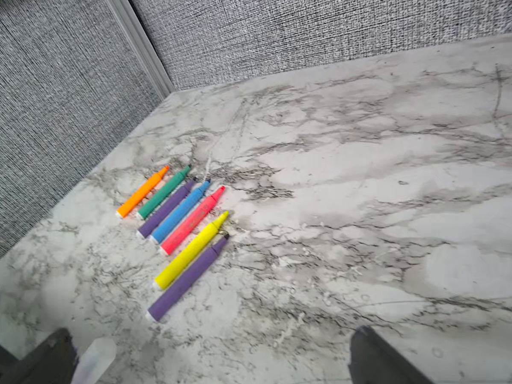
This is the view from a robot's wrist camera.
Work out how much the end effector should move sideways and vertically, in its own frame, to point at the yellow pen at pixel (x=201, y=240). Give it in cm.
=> The alignment correction needed for the yellow pen at pixel (x=201, y=240) in the gripper's own frame is 1.9 cm to the left and 12.6 cm down.
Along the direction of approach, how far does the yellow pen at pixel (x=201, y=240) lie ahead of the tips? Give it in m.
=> About 0.223 m.
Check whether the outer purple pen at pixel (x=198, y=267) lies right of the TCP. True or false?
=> False.
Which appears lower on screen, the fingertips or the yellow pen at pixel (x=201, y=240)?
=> The fingertips are lower in the photo.
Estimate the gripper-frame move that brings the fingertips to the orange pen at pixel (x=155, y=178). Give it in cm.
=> In the end effector's own frame, reaching the orange pen at pixel (x=155, y=178) takes a move of 11.0 cm to the left, 13.2 cm down and 40.1 cm forward.
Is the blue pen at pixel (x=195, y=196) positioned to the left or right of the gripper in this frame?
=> My answer: left.
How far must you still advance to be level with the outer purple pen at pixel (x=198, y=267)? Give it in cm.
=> Approx. 18.7 cm.
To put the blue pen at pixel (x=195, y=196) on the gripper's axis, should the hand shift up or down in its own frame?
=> For pointing at the blue pen at pixel (x=195, y=196), the required vertical shift in the tool frame is down.
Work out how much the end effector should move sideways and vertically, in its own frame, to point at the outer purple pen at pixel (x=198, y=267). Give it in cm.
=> To center the outer purple pen at pixel (x=198, y=267) on the tool axis, the gripper moves 2.1 cm to the left and 13.3 cm down.
